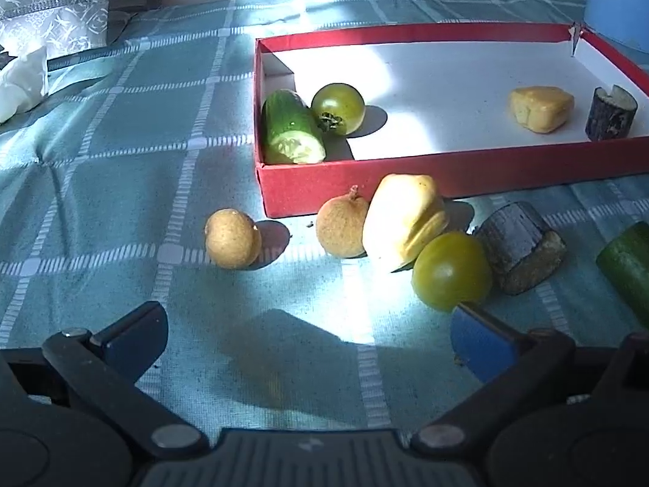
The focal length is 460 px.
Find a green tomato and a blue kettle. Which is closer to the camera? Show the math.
Green tomato: at (450, 272), depth ≈ 17.5 cm
Blue kettle: at (643, 5), depth ≈ 40.4 cm
Depths: 17.5 < 40.4
Closer: green tomato
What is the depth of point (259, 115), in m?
0.269
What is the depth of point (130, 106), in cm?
35.5
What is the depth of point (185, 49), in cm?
43.8
